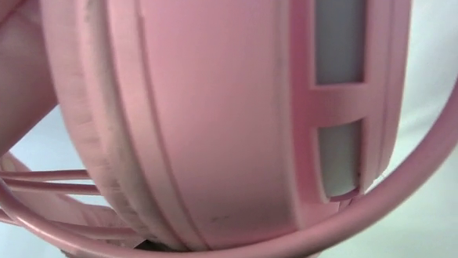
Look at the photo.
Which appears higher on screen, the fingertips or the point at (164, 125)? the point at (164, 125)
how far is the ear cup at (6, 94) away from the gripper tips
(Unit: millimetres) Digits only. 93
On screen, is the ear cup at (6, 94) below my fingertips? no
